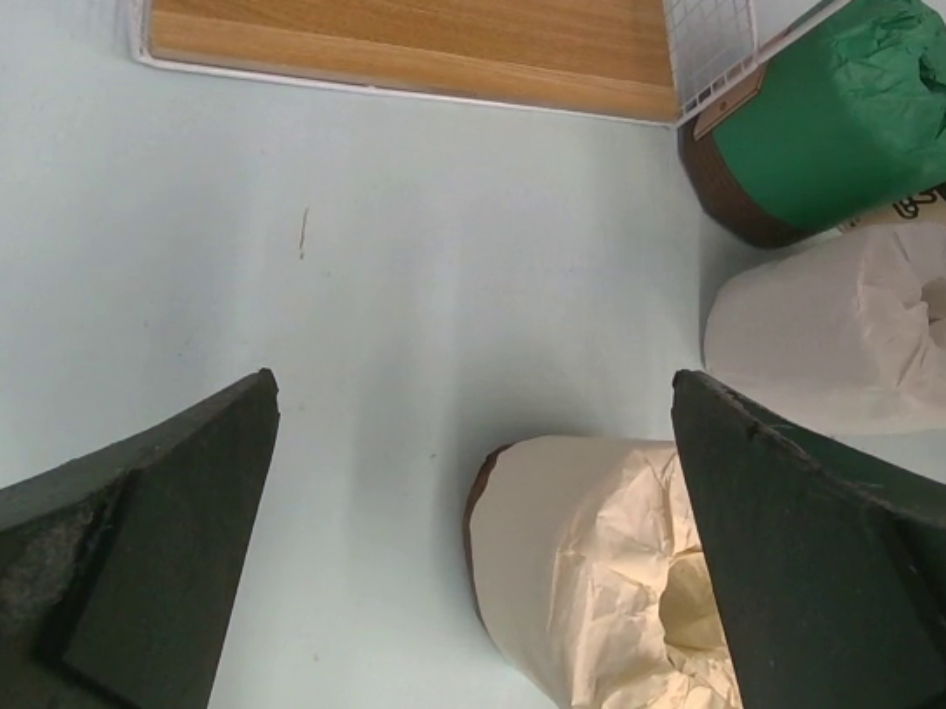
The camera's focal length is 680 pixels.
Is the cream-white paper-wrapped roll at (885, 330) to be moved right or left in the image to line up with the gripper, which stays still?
left
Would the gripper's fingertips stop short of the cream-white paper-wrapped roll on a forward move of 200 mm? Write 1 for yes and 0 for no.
0
